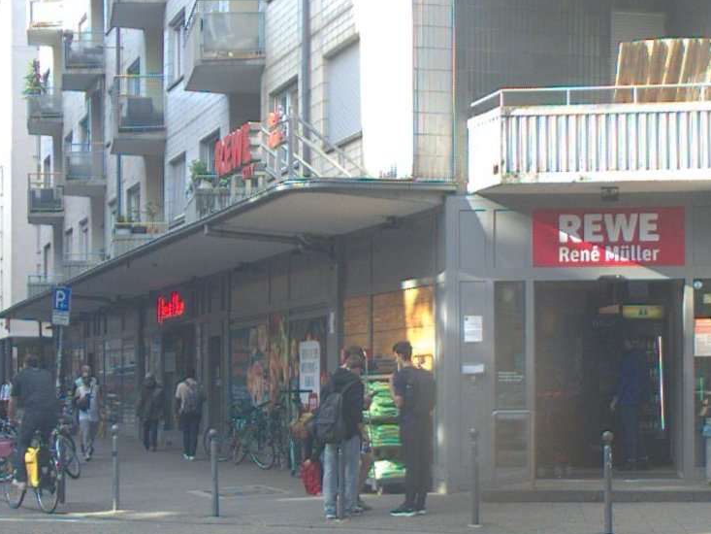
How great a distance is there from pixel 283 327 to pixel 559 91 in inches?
351

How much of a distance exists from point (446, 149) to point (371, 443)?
4.12 m

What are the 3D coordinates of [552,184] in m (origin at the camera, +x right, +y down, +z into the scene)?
(2.30, -0.90, 18.42)

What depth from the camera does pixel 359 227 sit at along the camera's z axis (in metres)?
22.1

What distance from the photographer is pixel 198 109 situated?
1206 inches

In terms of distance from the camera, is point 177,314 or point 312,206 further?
point 177,314

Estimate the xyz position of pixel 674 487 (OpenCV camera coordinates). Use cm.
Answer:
(359, 236, 1759)

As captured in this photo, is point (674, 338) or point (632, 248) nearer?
point (632, 248)

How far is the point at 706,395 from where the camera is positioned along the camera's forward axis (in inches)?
742

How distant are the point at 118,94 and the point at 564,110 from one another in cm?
2190

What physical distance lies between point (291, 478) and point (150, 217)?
13986 millimetres

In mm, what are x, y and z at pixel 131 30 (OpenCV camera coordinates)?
(-5091, -5100, 35846)

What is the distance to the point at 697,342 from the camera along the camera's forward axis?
1881 cm

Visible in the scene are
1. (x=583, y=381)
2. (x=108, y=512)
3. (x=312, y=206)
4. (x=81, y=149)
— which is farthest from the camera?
(x=81, y=149)

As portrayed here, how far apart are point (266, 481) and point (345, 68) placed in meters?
5.66

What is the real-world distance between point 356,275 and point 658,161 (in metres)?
5.77

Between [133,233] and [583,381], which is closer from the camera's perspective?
[583,381]

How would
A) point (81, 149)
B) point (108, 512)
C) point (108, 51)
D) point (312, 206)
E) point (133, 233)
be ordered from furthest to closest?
1. point (81, 149)
2. point (108, 51)
3. point (133, 233)
4. point (312, 206)
5. point (108, 512)

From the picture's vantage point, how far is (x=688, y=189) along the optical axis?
18829 millimetres

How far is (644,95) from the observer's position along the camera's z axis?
60.2ft

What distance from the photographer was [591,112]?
1828 centimetres

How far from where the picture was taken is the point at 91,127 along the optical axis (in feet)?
142

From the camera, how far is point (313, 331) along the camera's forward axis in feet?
81.2
